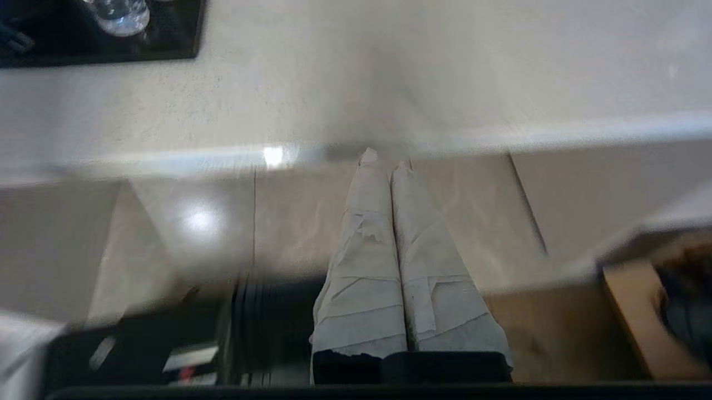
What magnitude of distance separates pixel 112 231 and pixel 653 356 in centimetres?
171.8

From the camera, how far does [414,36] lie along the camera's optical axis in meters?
0.504

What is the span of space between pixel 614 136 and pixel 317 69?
396 millimetres

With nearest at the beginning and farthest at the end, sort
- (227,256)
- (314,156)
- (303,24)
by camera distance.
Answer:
(314,156) < (303,24) < (227,256)

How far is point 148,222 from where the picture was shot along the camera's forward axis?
1.267 m

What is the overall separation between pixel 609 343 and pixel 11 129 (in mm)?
1521

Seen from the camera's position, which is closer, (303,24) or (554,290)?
(303,24)

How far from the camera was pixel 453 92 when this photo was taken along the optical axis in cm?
46.0

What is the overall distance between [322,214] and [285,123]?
2.806ft

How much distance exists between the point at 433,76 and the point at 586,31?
258 mm

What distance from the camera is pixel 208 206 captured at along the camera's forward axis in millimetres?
1283

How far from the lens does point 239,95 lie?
17.26 inches

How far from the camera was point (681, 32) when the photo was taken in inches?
20.83

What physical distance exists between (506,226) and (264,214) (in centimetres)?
87.3

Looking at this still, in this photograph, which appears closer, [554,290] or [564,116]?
[564,116]

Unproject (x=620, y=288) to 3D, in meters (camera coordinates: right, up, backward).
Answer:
(0.789, -0.254, -1.058)

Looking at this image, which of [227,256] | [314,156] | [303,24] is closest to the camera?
[314,156]

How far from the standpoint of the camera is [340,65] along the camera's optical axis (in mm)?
470

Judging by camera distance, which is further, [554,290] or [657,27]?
[554,290]

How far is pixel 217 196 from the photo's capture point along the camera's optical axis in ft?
4.254

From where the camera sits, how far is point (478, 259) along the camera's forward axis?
124.3cm

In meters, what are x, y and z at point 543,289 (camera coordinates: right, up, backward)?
(0.640, -0.297, -1.219)

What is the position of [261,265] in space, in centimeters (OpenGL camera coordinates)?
(-32.0, -20.8, -118.7)
